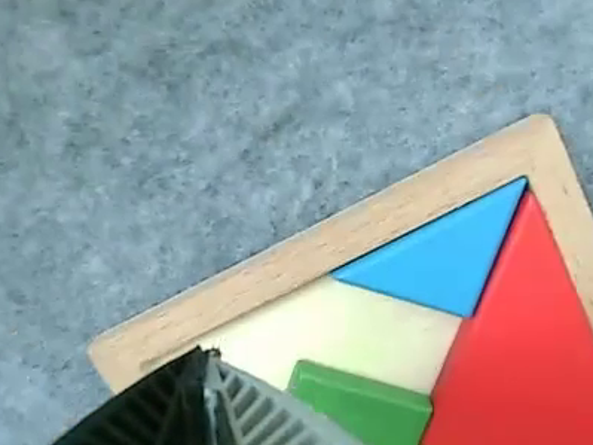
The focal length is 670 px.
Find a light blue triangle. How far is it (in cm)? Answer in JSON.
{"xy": [437, 268], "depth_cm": 15.5}
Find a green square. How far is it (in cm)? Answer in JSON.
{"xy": [384, 414], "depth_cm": 16.7}
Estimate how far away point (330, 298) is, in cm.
16.6
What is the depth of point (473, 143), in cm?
15.5
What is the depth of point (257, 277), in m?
0.159
